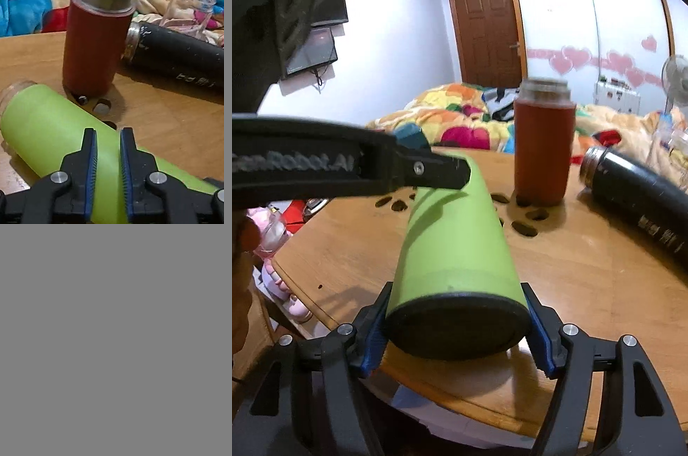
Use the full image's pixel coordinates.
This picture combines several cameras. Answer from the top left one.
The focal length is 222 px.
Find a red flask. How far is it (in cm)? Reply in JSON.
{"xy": [95, 38], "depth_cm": 19.4}
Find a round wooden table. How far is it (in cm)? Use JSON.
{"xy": [182, 120], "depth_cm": 26.0}
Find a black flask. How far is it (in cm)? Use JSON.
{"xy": [192, 63], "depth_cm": 27.6}
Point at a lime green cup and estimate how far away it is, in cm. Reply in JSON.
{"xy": [52, 131], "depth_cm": 13.8}
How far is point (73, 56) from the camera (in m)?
0.215
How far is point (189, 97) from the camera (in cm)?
29.4
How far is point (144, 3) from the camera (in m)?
0.660
